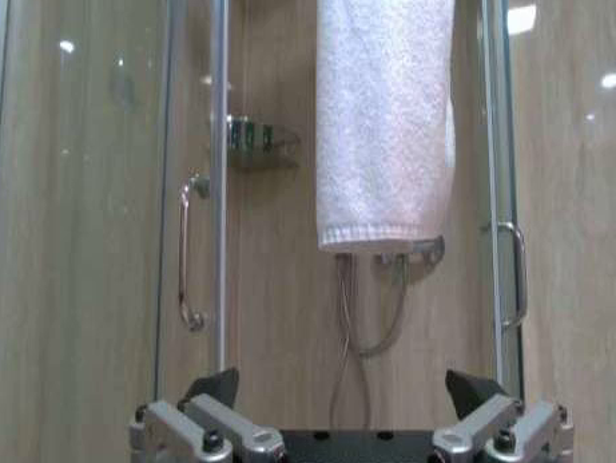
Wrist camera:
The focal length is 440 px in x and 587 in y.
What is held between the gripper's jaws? Nothing
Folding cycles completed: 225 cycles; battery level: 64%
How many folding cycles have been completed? 225 folding cycles have been completed.
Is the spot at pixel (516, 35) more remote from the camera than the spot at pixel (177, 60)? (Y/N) Y.
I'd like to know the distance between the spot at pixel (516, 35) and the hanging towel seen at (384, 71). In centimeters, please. About 91.0 centimetres.
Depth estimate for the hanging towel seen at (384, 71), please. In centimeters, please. About 48.2 centimetres.
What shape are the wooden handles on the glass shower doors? The door handles are shiny metal rather than wood, and they are curved bars.
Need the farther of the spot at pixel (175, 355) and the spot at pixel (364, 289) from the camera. The spot at pixel (364, 289).
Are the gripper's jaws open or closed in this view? The gripper is open, with its jaws spread wide apart.
